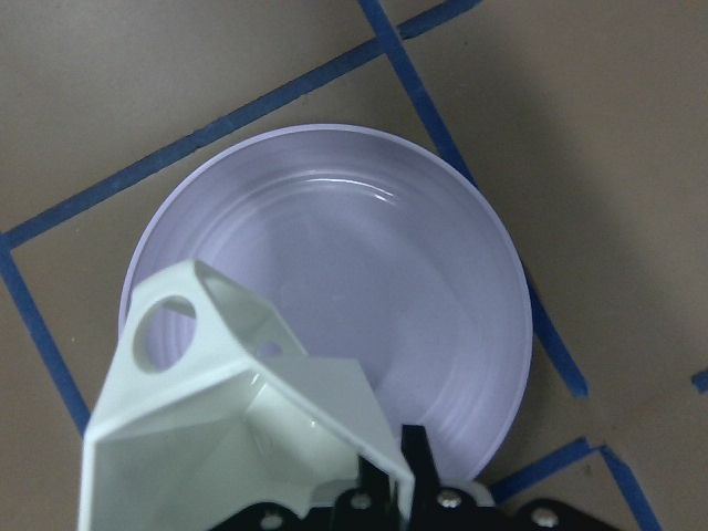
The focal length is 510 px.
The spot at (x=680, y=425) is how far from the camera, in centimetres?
approx. 26.9 cm
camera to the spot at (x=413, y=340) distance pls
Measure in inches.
approx. 10.5 in
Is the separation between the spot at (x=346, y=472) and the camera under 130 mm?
nope
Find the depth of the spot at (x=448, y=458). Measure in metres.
approx. 0.257 m
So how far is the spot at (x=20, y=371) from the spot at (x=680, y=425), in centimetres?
approx. 35.1 cm
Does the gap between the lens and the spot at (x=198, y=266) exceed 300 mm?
nope
